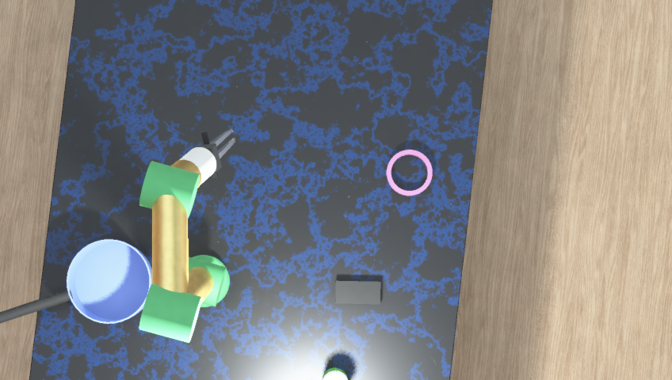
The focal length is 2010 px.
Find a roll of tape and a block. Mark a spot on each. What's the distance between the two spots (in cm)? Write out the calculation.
Roll of tape: pixel (420, 157), depth ≈ 413.3 cm
Block: pixel (357, 292), depth ≈ 411.7 cm
Offset across the image ≈ 30.6 cm
Depth offset = 413.3 - 411.7 = 1.6 cm
Distance = sqrt(offset across the image^2 + depth offset^2) = sqrt(30.6^2 + 1.6^2) = 30.6 cm
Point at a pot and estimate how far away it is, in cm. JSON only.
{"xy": [100, 284], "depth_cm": 413.9}
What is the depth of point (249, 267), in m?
4.146
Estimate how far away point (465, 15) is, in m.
4.170
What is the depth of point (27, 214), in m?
4.778
